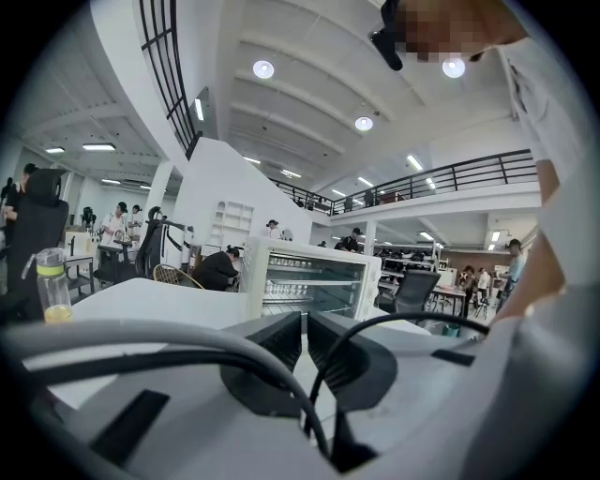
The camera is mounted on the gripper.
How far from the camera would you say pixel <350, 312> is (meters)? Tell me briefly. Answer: The camera is 0.45 m from pixel <350, 312>.
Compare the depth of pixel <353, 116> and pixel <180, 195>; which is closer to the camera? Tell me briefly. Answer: Pixel <180, 195> is closest.
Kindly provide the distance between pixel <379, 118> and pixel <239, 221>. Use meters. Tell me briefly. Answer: Around 6.00 m, point to point.
